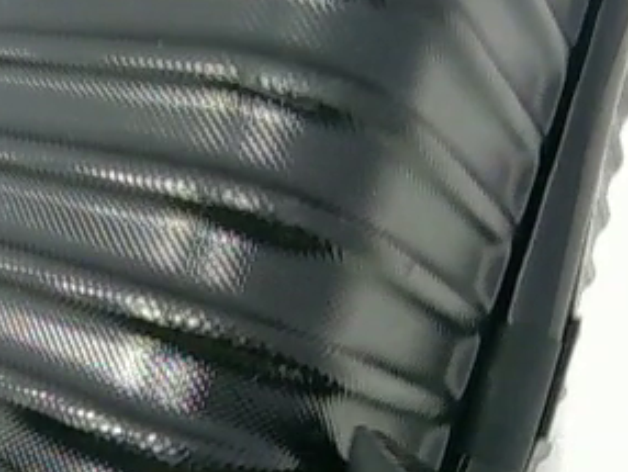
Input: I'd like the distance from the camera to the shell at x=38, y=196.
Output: 15.2 centimetres
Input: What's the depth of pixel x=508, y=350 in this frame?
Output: 17.8 centimetres
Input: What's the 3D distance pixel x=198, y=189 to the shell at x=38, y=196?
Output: 3.4 centimetres
